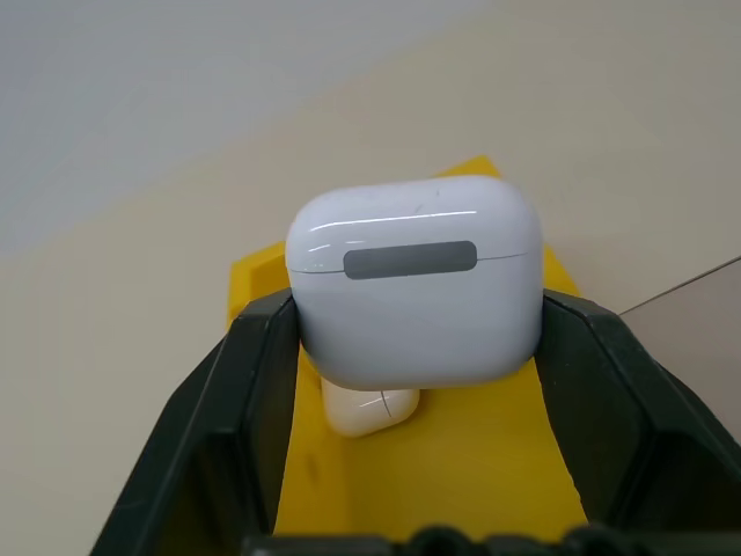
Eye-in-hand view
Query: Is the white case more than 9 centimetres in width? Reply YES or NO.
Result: NO
